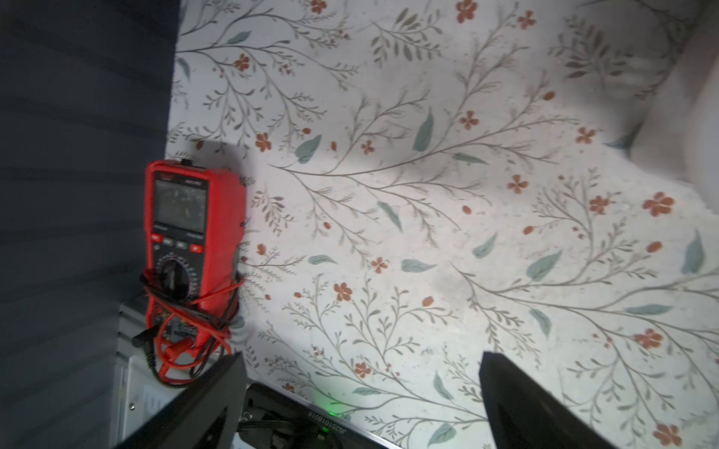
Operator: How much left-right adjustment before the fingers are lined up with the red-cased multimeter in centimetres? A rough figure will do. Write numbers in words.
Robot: Left by fifteen centimetres.
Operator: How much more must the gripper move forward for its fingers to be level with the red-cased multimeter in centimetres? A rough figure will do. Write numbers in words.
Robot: Fifteen centimetres.
